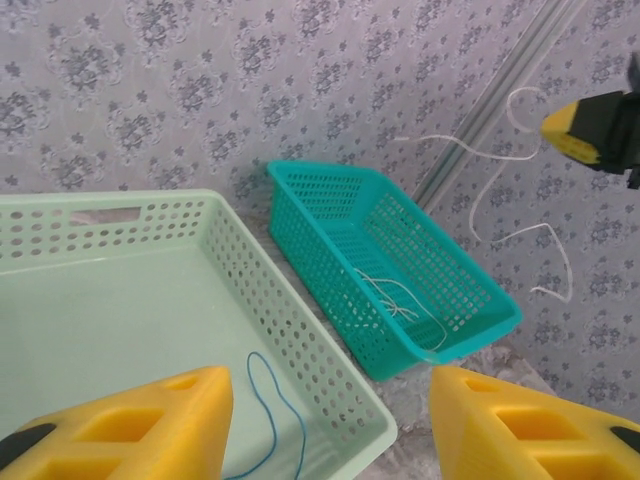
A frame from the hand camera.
[request] What's the distance between point <394, 78> and point <179, 414>, in mm?
[reply] 630
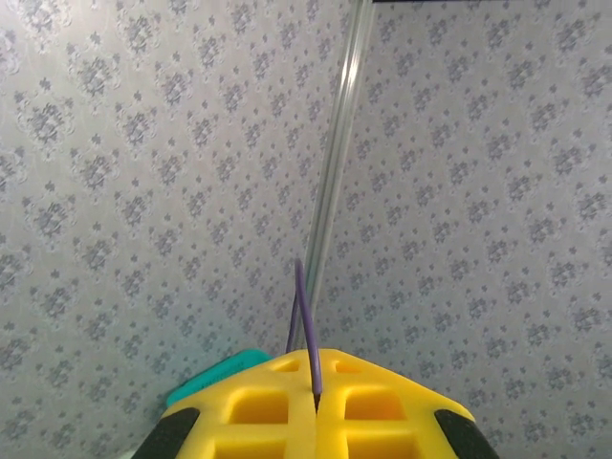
[request] What's the distance between point <121, 181> and point <570, 62>, in mm?
[reply] 752
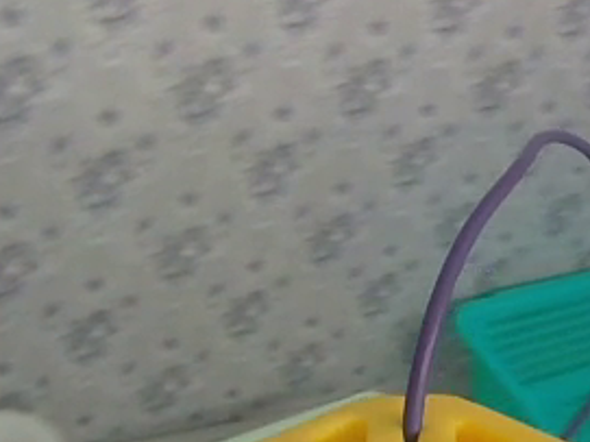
[request] What's the distance between point <153, 59> and point <388, 342>, in mm?
[reply] 357
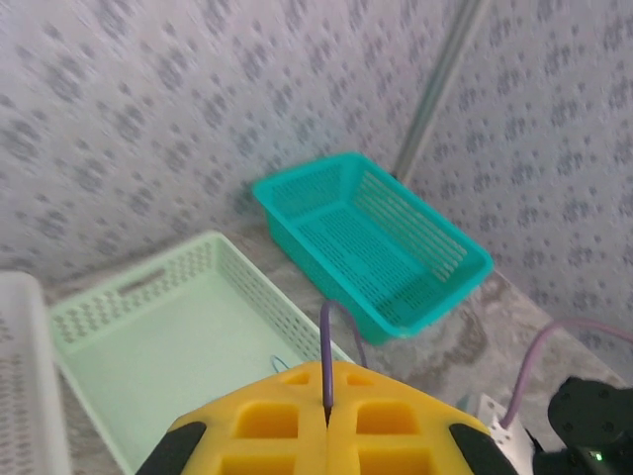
[request] What's the distance between point <73, 351> and point <377, 404>, in mm?
[reply] 547
